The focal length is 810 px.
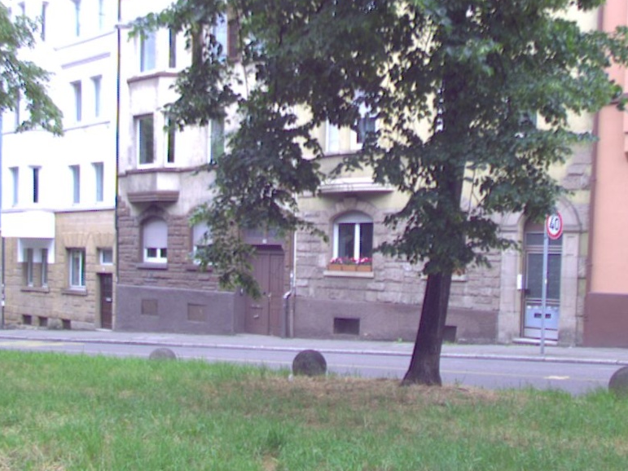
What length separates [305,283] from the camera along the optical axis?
2379 cm

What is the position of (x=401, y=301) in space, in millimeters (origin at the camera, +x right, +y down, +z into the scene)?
(2303, 1715, 21441)

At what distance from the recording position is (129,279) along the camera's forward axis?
29.3 meters

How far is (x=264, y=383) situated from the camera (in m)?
9.98

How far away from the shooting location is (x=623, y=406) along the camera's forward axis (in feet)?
24.1

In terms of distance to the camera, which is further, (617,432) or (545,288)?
(545,288)

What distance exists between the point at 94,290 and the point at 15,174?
674cm

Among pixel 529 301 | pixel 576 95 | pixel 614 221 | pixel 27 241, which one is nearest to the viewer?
pixel 576 95

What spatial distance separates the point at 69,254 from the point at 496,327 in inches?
758

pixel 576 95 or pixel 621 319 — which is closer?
pixel 576 95

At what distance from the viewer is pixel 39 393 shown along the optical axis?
10088 mm

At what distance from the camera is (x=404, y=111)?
7.64 m

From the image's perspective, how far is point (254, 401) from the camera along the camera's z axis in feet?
27.4

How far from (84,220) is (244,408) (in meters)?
25.1

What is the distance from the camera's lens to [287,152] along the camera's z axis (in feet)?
27.0

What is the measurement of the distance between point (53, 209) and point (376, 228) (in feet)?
53.8

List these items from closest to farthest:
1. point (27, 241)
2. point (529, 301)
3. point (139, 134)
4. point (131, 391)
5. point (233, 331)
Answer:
point (131, 391) < point (529, 301) < point (233, 331) < point (139, 134) < point (27, 241)

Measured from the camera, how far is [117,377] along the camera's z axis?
10857mm

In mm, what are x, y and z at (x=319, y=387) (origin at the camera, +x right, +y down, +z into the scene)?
(62, 1744, 9474)

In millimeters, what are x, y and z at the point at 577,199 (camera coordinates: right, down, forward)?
(2284, -300, 7166)

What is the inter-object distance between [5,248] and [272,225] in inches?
1184

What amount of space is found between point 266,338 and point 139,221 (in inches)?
279

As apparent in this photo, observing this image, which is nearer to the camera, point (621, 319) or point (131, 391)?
point (131, 391)
